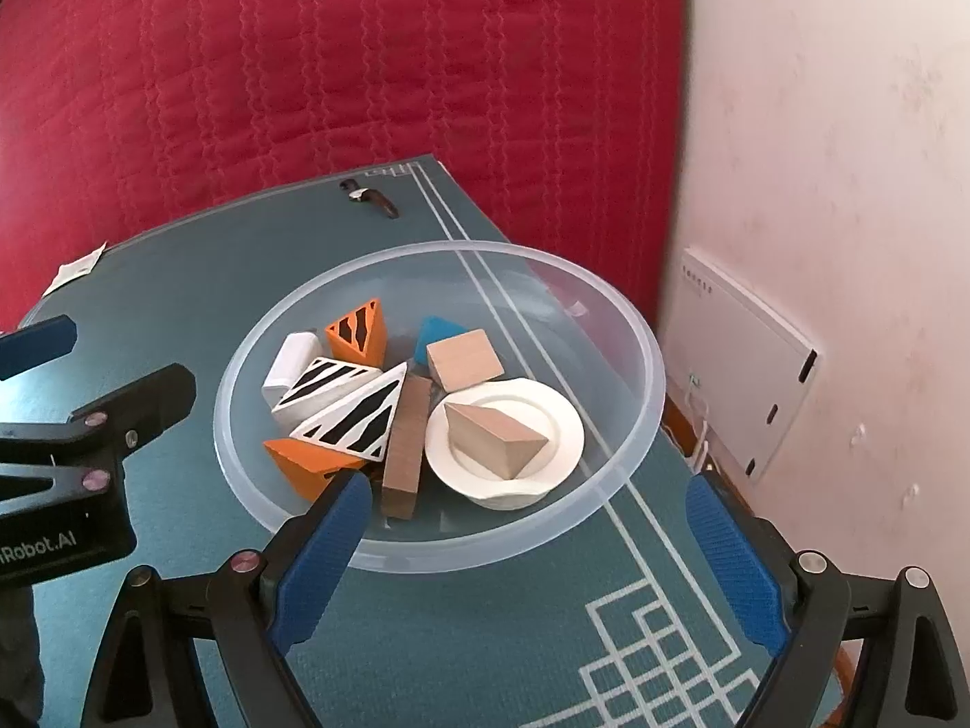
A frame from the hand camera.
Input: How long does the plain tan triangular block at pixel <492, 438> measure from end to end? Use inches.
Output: Maybe 1.5 inches.
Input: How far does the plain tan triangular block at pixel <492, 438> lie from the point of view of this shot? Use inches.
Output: Looks like 6.1 inches.
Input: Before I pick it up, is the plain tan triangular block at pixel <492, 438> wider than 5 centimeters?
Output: no
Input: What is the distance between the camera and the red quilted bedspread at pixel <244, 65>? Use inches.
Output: About 17.4 inches from the camera.
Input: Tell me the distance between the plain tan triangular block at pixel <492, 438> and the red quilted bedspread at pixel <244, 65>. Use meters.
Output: About 0.713 meters, straight-line.
